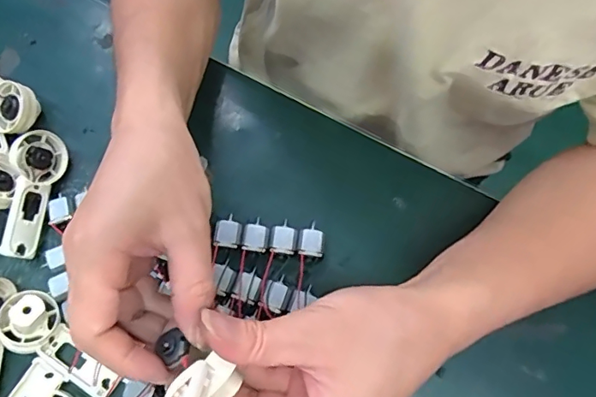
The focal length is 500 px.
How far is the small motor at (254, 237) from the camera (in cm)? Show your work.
Endpoints: (258, 218), (258, 252)
Real size ≈ 2.5 cm
Size in pixels = 252 - 218 = 34 px
Distance = focal length × real size / size in pixels = 500 × 2.5 / 34 = 36.8 cm
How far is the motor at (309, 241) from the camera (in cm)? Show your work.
Endpoints: (313, 221), (313, 256)
Real size ≈ 2.5 cm
Size in pixels = 256 - 221 = 35 px
Distance = focal length × real size / size in pixels = 500 × 2.5 / 35 = 35.7 cm
